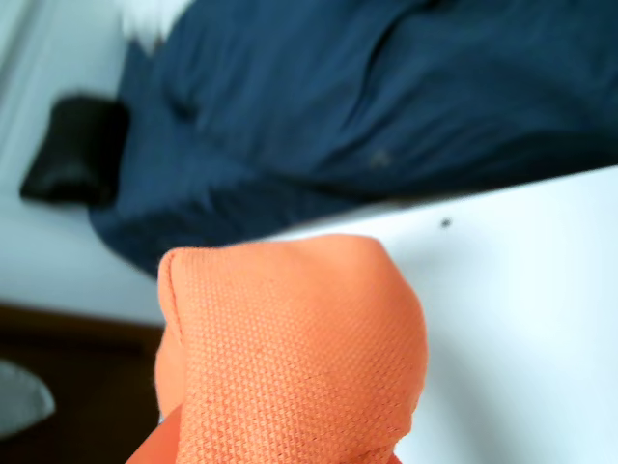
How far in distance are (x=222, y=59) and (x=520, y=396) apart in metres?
0.551

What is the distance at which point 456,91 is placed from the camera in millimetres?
343

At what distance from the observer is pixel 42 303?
2.090ft

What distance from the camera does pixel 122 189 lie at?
69.6cm

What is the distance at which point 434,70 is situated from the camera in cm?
35.8

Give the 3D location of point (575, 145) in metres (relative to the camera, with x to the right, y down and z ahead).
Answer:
(0.254, -0.087, 0.317)

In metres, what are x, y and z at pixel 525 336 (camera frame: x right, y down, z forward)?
(0.158, 0.072, 0.242)

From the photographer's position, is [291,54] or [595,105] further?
[291,54]

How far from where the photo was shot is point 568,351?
0.744 feet

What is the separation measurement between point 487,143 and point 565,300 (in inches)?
6.83

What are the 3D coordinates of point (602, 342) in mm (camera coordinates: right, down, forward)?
(195, 70, 219)

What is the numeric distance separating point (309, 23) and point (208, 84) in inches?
7.67

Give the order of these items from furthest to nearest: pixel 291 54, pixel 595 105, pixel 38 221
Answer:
pixel 38 221 > pixel 291 54 > pixel 595 105

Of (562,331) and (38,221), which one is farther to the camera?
(38,221)

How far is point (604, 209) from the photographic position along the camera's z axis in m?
0.247

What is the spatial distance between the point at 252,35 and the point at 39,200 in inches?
21.41

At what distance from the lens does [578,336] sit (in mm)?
227

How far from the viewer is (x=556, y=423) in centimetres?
21.6

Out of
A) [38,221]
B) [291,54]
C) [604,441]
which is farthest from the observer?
[38,221]

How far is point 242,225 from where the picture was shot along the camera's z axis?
24.67 inches

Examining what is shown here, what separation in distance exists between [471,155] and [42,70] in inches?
35.05

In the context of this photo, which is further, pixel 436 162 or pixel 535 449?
pixel 436 162

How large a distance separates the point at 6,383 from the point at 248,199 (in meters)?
0.491
